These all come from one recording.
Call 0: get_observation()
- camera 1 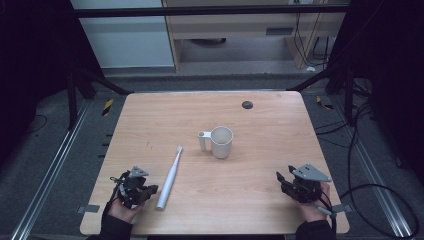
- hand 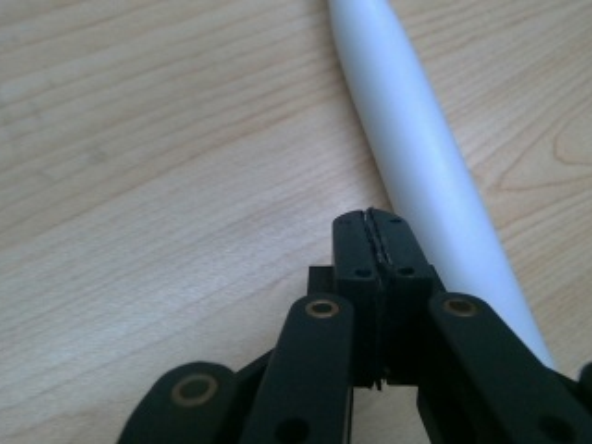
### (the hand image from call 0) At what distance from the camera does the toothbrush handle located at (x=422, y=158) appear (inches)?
approximately 4.5 inches

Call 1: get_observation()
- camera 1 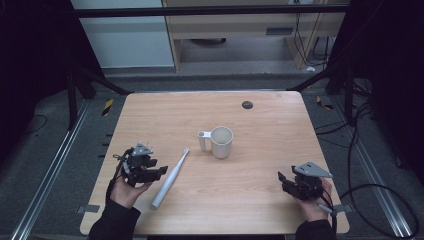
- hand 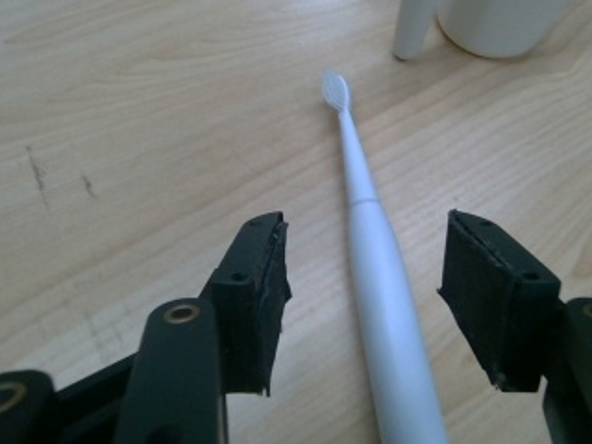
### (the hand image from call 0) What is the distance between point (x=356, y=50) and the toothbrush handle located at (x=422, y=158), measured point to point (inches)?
approximately 1.7 inches

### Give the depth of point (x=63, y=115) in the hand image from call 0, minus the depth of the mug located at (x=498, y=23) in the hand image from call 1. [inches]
-3.4 inches

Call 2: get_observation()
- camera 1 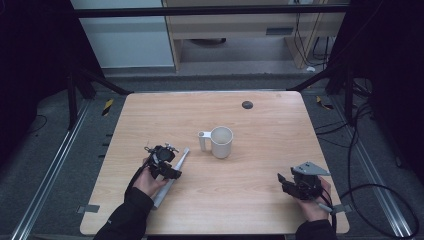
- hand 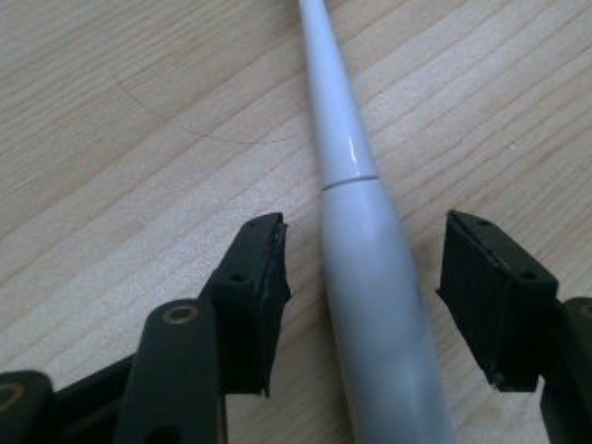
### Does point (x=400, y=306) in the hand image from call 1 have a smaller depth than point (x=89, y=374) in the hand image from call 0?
no

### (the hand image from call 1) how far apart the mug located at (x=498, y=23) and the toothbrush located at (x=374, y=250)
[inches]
approximately 6.1 inches

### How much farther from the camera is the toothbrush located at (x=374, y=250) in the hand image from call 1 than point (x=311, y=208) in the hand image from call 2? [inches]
2.2 inches

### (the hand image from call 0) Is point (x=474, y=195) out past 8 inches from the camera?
no

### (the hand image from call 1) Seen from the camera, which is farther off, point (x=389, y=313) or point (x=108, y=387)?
point (x=389, y=313)

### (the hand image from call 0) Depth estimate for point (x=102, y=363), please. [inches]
approximately 4.4 inches

